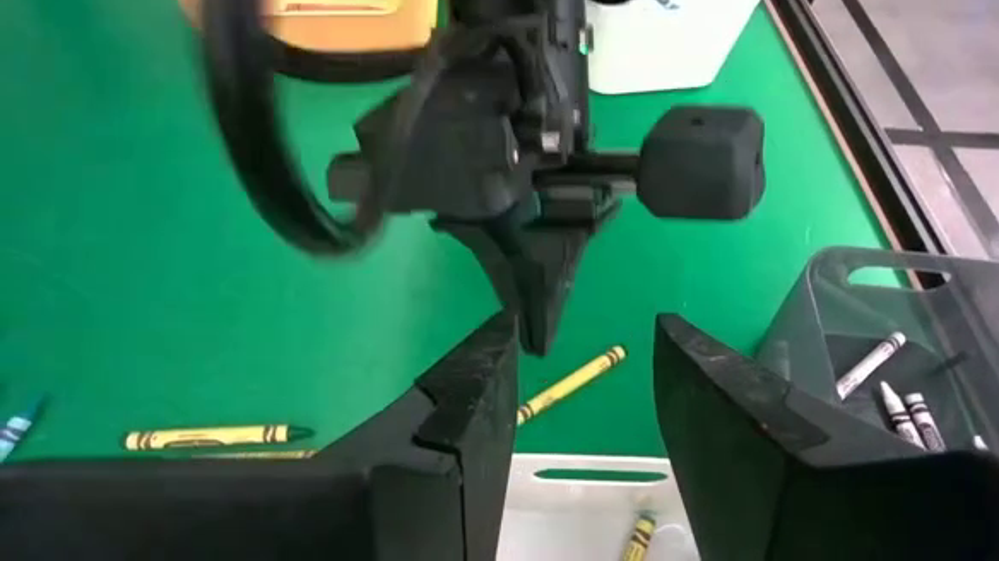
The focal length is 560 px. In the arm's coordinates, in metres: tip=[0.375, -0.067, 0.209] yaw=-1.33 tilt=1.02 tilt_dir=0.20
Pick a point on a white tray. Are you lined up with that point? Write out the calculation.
White tray: pixel (568, 520)
Spot straight below the gripper: (533, 542)
Gap right in the image ≈ 0.018 m
Gap up in the image ≈ 0.010 m
Image right, in the arm's axes = (cos(yaw), sin(yaw)) = (cos(-1.33), sin(-1.33)) = (0.238, -0.971)
Image up, in the arm's axes = (-sin(yaw), cos(yaw)) = (0.971, 0.238)
Move = gap right · image right + gap up · image up = 0.018 · (0.238, -0.971) + 0.010 · (0.971, 0.238) = (0.014, -0.015) m
Target = tip + move = (0.375, -0.067) + (0.014, -0.015) = (0.389, -0.082) m
Distance to move = √(0.014² + (-0.015)²) = 0.021 m
Lined up (within 0.02 m)? 0.021 ≥ 0.02, so no
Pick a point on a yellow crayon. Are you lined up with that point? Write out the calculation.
Yellow crayon: pixel (276, 433)
Spot straight below the gripper: (533, 542)
Gap right in the image ≈ -0.133 m
Gap up in the image ≈ 0.046 m
Image right, in the arm's axes = (cos(yaw), sin(yaw)) = (cos(-1.33), sin(-1.33)) = (0.238, -0.971)
Image up, in the arm's axes = (-sin(yaw), cos(yaw)) = (0.971, 0.238)
Move = gap right · image right + gap up · image up = -0.133 · (0.238, -0.971) + 0.046 · (0.971, 0.238) = (0.013, 0.140) m
Target = tip + move = (0.375, -0.067) + (0.013, 0.140) = (0.388, 0.073) m
Distance to move = √(0.013² + 0.140²) = 0.141 m
Lined up (within 0.02 m)? 0.141 ≥ 0.02, so no
